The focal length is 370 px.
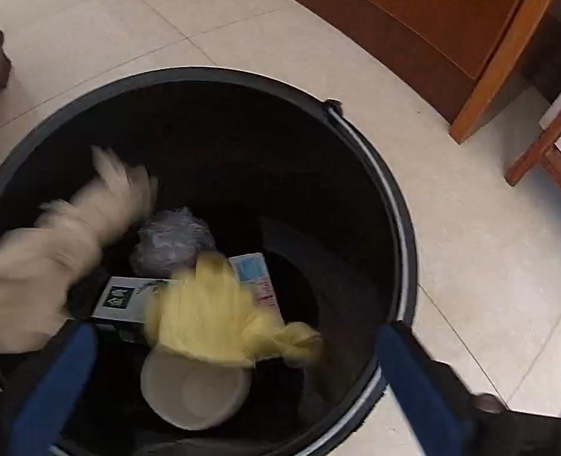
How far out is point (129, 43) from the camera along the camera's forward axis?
0.584 m

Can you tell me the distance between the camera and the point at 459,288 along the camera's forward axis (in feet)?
1.460

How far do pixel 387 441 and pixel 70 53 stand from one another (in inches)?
31.27

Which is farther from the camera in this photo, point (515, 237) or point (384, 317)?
point (515, 237)

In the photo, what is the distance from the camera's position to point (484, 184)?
532mm

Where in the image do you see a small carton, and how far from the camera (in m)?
(122, 299), 0.304 m

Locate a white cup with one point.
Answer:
(194,392)

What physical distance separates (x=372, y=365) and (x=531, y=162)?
0.515 m

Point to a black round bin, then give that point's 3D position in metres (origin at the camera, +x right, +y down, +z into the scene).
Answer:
(402,262), at (0.061, 0.017, 0.175)

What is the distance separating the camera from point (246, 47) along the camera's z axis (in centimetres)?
60.4

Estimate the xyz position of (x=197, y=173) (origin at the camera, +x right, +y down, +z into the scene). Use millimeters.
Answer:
(-69, -45, 299)

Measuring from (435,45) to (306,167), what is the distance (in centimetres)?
42.4

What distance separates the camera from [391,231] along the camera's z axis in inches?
7.34

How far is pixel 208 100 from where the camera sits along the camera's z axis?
232 millimetres

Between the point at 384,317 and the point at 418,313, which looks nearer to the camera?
the point at 384,317

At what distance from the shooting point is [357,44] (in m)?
0.644

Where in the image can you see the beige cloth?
(50,268)

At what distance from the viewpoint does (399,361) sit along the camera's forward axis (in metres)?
0.099

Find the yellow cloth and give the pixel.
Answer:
(225,317)

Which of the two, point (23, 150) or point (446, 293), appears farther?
point (446, 293)

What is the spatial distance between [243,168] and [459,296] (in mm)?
334

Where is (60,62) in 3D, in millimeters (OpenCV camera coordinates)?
(-400, -309, 547)
